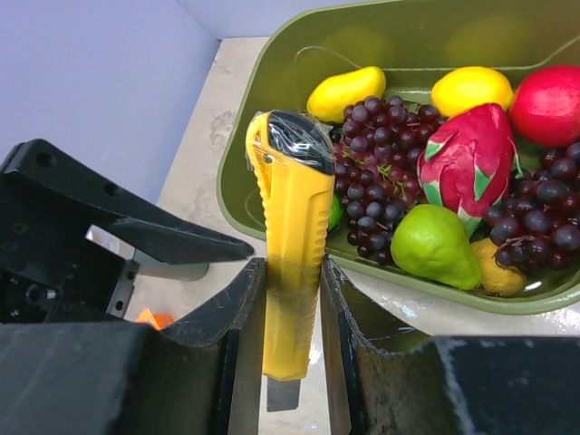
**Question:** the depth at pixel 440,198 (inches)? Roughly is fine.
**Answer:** around 14in

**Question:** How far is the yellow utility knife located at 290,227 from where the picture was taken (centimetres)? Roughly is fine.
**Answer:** around 13cm

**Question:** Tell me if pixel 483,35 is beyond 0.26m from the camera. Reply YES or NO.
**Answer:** YES

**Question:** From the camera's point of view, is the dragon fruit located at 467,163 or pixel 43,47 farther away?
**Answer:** pixel 43,47

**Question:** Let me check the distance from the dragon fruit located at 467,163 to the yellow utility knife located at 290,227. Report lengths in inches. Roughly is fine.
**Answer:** around 11in

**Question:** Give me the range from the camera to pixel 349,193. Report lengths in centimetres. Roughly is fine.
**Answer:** around 42cm

